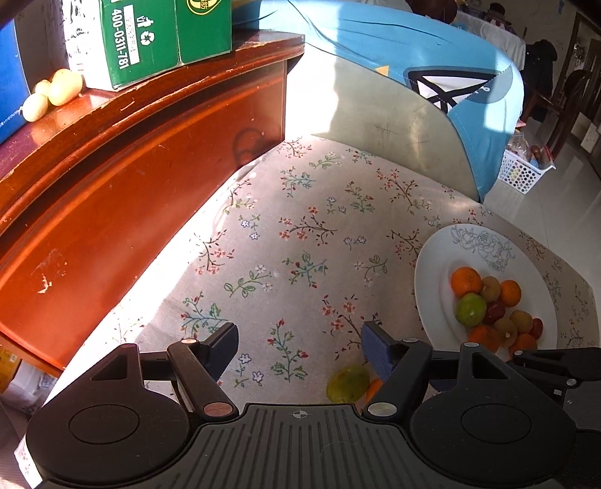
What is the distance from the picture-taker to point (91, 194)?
6.61 inches

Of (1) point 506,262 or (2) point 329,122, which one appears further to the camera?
(2) point 329,122

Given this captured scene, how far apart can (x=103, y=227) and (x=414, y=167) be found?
0.377 meters

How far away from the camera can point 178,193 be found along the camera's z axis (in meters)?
0.263

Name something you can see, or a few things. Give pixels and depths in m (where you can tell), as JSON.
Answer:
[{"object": "green box", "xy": [150, 38]}, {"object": "blue cushion", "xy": [432, 68], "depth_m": 0.245}, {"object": "green fruit", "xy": [348, 384], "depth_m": 0.186}, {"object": "red-brown wooden cabinet", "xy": [132, 181], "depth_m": 0.201}, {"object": "white basket", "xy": [522, 171], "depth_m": 0.882}]

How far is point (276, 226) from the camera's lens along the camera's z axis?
0.295m

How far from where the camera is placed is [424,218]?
12.27 inches

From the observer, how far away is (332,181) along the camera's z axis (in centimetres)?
33.9

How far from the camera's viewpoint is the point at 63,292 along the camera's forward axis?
0.560ft

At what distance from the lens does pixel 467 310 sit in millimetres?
215

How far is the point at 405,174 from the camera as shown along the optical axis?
0.347 metres

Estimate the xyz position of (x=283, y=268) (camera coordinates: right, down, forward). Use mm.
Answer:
(-17, 8, 266)

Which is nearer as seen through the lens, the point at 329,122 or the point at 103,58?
the point at 103,58

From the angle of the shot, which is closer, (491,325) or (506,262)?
(491,325)

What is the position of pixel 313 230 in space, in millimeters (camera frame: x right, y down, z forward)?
(13, -32, 295)

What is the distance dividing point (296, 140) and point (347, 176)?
103 mm

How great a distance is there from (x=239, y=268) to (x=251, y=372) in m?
0.101

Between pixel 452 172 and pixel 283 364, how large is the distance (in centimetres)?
31.9
